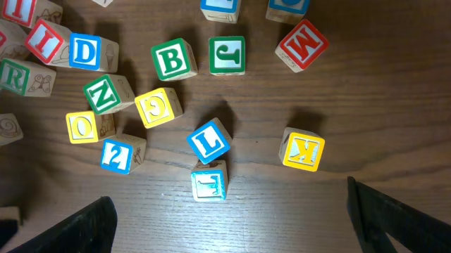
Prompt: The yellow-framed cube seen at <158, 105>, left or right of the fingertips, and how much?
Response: My estimate is 5.8 cm to the left.

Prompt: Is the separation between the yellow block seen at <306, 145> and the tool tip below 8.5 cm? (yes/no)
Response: No.

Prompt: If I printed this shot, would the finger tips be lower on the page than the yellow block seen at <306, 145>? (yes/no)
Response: Yes.

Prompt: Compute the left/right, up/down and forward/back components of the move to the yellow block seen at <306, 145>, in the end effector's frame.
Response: The gripper should go 7.0 cm to the right, 2.5 cm down and 9.9 cm forward.

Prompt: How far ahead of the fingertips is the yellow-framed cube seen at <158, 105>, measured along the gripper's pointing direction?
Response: Around 12.0 cm forward.

